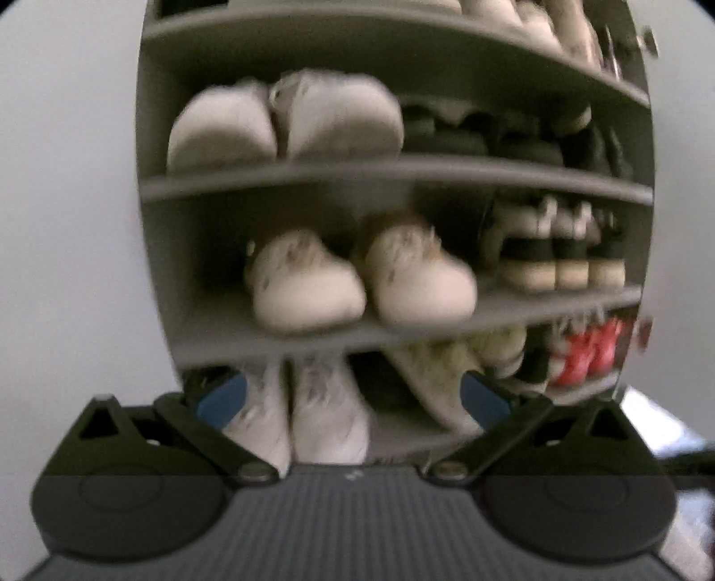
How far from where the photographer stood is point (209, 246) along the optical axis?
1.675 feet

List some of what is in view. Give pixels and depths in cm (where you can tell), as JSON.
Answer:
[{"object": "grey shoe cabinet", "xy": [277, 172], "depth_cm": 28.1}, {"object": "white cabinet door", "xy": [67, 223]}, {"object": "white sneakers", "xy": [312, 402], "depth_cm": 36.0}]

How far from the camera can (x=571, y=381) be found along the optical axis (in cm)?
46.7

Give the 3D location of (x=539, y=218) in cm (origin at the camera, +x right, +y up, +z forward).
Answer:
(24.7, 10.9, 39.4)

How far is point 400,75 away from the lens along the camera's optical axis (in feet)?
1.490

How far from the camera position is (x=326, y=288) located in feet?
1.044

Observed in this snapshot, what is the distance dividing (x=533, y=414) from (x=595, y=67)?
515 millimetres

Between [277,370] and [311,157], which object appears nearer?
[311,157]

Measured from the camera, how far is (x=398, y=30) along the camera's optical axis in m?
0.284

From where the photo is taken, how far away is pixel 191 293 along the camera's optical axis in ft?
1.382

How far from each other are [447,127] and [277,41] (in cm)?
23.2

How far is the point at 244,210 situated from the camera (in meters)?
0.570

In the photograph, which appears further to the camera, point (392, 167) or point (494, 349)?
point (494, 349)

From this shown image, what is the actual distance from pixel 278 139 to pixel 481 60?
0.318 metres

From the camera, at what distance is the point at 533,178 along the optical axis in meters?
0.327

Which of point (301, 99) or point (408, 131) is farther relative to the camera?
point (408, 131)

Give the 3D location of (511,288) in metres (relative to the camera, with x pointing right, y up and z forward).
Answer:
(0.220, 0.015, 0.442)

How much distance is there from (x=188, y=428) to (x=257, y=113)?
25.6cm
